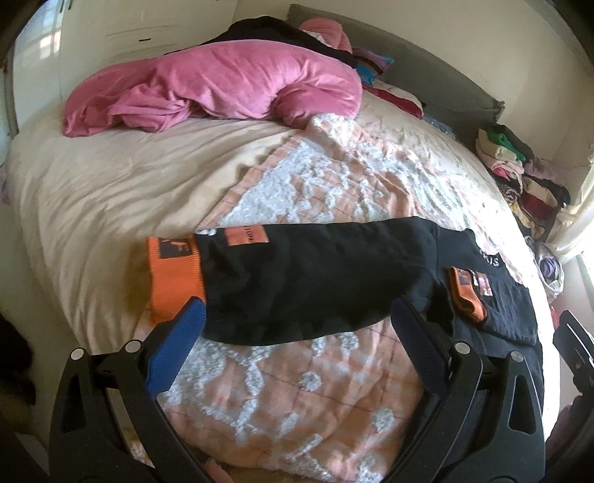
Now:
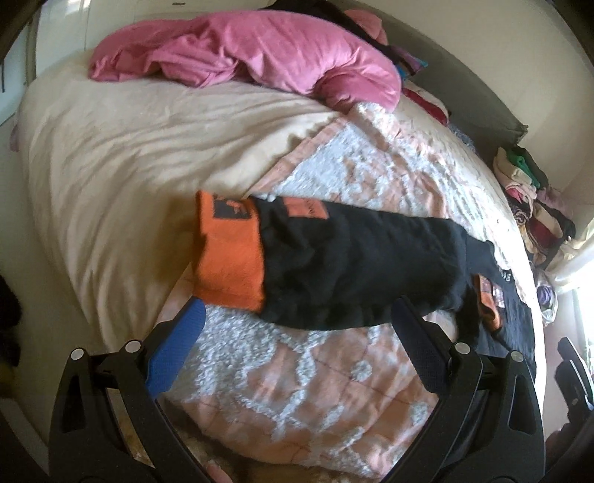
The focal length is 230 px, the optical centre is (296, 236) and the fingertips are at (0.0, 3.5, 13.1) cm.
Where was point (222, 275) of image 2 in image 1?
[169, 305]
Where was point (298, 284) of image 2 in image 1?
[235, 307]
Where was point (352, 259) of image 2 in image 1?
[292, 277]
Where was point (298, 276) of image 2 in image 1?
[236, 300]
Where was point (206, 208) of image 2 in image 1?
[152, 251]
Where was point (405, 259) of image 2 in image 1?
[357, 268]
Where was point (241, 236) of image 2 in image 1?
[183, 271]
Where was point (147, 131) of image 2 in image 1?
[113, 185]
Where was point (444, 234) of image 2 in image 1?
[405, 234]
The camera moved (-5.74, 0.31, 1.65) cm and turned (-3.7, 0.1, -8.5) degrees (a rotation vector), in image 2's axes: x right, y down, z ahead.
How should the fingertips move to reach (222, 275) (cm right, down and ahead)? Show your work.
In image 1: (169, 305)
Lens distortion: too large to triangulate
Estimated depth ≈ 13.6 cm
Right of the camera ≈ -4.6 cm
Down from the camera ≈ 2.4 cm
Offset = (right, down, depth) - fingertips = (-4.6, 2.4, 13.6) - (0.0, 3.5, 13.1) = (-4.6, -1.1, 0.5) cm
Between the fingers? maybe
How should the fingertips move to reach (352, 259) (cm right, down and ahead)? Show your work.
In image 1: (292, 277)
Lens distortion: small
Corrected for the turn = (292, 277) rotated by (3.7, -0.1, 8.5) degrees = (287, 261)
Parallax in x = 287 - 352 = -65 px
Pixels from centre = 287 - 296 = -9 px
Depth = (focal length × move right - pixels from centre × move ahead) / parallax = (230 × (-5.74) - (-9) × 1.65) / (-65) = (-1320.2 - (-14.85)) / (-65) = -1305.35 / (-65) = 20.1 cm
Right of the camera ≈ 5.1 cm
Down from the camera ≈ 2.0 cm
Offset = (right, down, depth) - fingertips = (5.1, 2.0, 20.1) - (0.0, 3.5, 13.1) = (5.1, -1.5, 7.0) cm
Between the fingers? no
